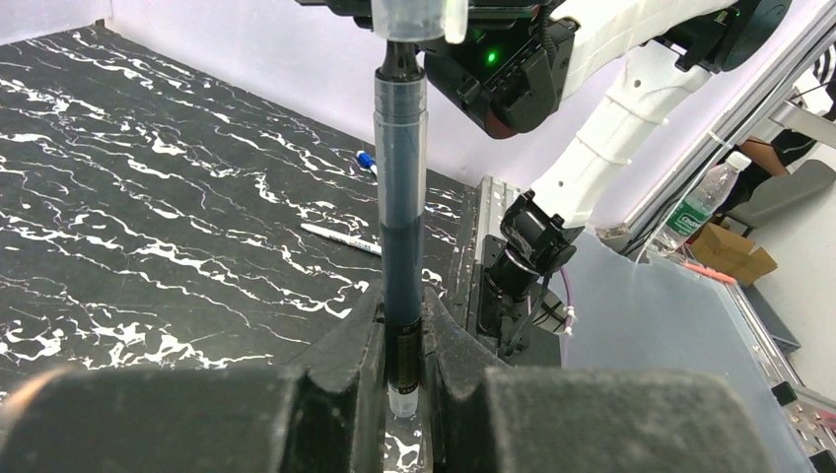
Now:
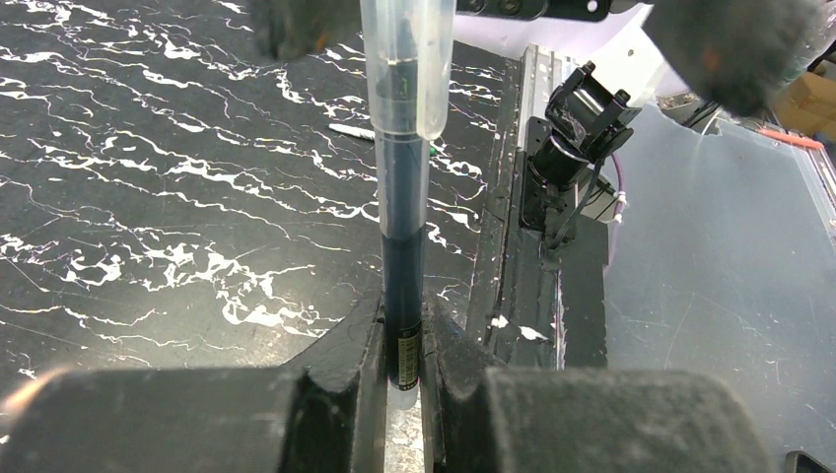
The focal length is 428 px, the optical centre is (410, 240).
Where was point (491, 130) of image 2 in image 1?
[451, 243]
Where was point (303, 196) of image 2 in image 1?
[268, 287]
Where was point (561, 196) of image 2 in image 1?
[515, 306]
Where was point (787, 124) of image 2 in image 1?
[705, 263]
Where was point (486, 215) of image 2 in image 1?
hidden
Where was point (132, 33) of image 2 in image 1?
[125, 127]
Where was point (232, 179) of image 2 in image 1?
[199, 265]
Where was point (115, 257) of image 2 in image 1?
[58, 331]
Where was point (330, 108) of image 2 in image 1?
[303, 210]
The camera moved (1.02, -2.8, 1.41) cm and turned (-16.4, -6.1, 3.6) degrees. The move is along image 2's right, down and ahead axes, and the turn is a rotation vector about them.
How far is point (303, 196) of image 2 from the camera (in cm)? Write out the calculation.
Match in image 1: (268, 287)
Lens distortion: small
With the camera's turn undone = (268, 287) rotated by (16.4, 6.1, -3.6) degrees = (316, 171)
Shift in y = 171 - 196 = -25 px
Pixels from centre = 171 - 240 = -69 px
Depth = (focal length * move down - pixels from centre * move ahead) / shift = (428 * (-2.8) - (-69) * 1.41) / (-25) = (-1198.4 - (-97.29)) / (-25) = -1101.11 / (-25) = 44.0 cm
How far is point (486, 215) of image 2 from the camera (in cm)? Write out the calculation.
Match in image 1: hidden, so can't triangulate
Estimated depth ≈ 49.7 cm
